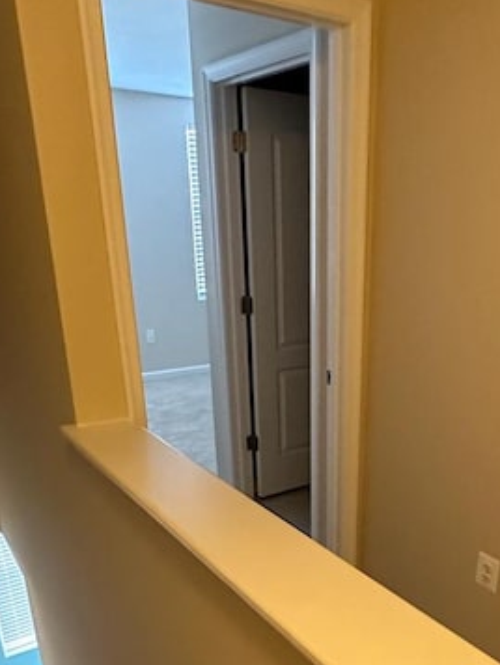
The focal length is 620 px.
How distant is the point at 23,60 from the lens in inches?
63.6

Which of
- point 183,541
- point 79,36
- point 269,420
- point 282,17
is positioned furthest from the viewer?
point 269,420

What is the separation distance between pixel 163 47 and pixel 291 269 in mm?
2445

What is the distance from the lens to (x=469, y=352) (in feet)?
5.82

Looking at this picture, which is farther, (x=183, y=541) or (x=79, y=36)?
(x=79, y=36)

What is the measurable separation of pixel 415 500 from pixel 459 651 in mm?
1303

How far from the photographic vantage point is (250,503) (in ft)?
4.07

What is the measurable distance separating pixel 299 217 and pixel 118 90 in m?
3.62

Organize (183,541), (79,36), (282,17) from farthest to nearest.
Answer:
(282,17) → (79,36) → (183,541)

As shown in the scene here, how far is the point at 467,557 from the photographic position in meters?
1.79

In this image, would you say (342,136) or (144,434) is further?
(342,136)

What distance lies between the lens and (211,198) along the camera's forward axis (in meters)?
3.21

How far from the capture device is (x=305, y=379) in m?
3.48

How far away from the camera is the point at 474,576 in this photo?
5.79 feet

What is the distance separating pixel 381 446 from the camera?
2.13 metres

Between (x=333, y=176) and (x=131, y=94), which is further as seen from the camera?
(x=131, y=94)

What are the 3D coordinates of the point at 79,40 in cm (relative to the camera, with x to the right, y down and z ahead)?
(-35, -60, 165)

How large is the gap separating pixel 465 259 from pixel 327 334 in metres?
0.59

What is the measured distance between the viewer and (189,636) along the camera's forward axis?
126 cm

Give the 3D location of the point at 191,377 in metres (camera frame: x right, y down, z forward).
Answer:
(-0.56, 0.55, 6.67)

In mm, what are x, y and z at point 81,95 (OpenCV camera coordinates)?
(-360, -497, 1664)

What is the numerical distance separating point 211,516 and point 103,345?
2.30 ft

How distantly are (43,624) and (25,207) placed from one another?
175 centimetres
